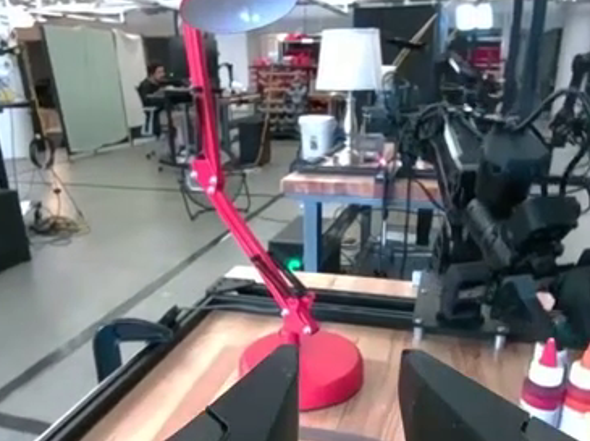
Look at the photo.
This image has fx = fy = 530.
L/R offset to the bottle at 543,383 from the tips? right by 19.5 cm
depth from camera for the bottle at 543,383 46.4 cm
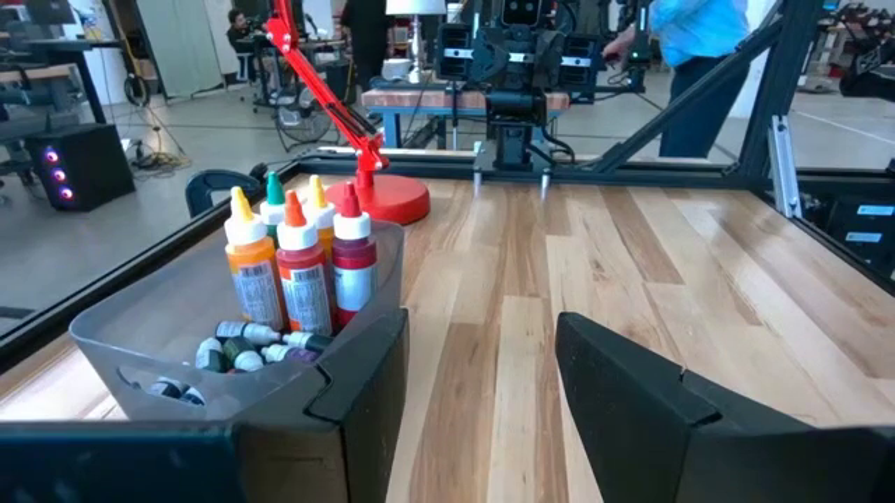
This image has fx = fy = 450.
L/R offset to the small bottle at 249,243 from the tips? left by 16.2 cm
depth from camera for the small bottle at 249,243 33.9 cm
